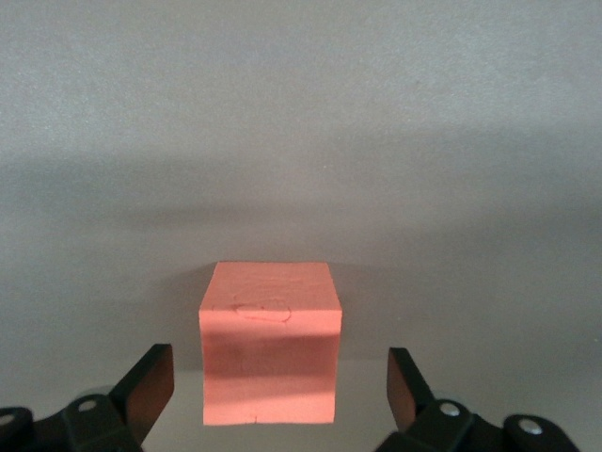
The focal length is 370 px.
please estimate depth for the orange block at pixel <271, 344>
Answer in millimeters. About 154 mm from the camera.
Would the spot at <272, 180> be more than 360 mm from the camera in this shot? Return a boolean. false
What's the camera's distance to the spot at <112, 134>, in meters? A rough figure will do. About 0.18 m.
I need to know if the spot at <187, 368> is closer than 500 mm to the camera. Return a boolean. true
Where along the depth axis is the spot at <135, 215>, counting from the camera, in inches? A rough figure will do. Somewhere near 8 in.
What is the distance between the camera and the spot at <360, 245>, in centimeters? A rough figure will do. Estimated at 21 cm.
